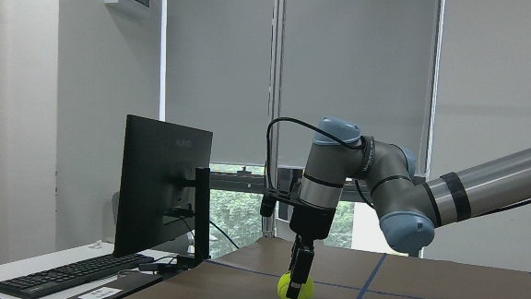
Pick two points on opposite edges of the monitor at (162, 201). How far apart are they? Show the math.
True size ≈ 31.4 cm
Edges: (161, 244), (166, 122)
Apparent size = √((166 − 161)² + (244 − 122)²) = 122 px
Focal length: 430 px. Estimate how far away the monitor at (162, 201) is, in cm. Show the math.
Distance = focal length × true size / apparent size = 430 × 31.4 / 122 = 110.7 cm
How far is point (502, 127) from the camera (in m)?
2.235
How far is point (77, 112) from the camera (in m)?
2.222
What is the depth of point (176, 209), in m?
1.181
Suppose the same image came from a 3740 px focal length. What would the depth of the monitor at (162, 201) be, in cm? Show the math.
Distance = focal length × true size / apparent size = 3740 × 31.4 / 122 = 962.6 cm
